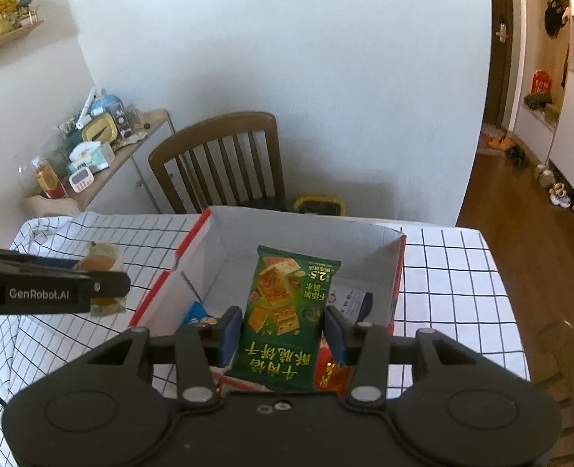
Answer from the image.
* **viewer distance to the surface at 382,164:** 112.5 centimeters.
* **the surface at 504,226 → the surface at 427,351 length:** 189.2 centimeters.
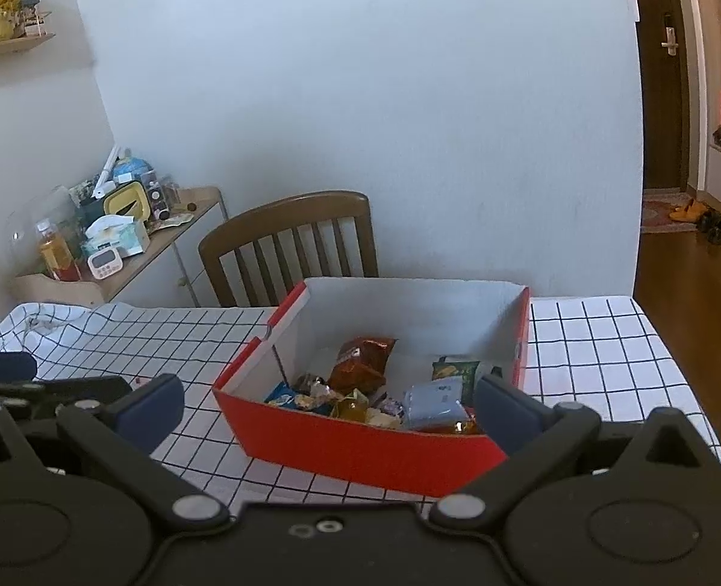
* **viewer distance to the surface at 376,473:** 38.6 centimeters.
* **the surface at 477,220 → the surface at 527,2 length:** 63.8 centimeters.
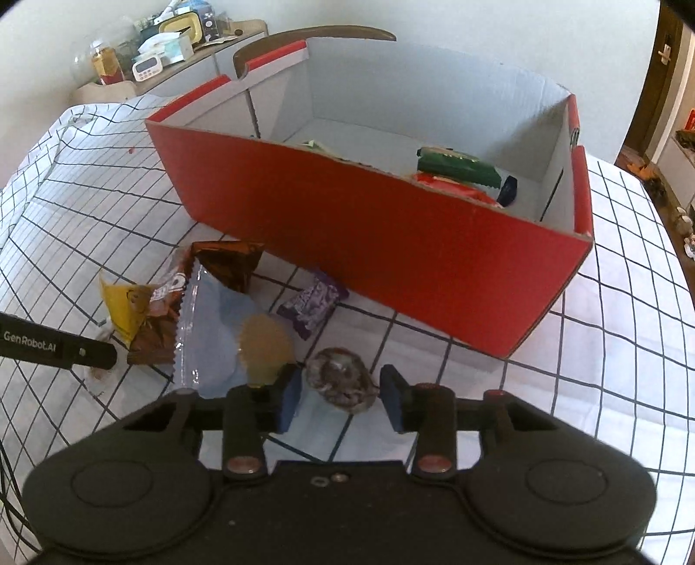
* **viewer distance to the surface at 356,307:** 20.7 centimeters.
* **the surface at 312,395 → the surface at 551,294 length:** 13.3 centimeters.
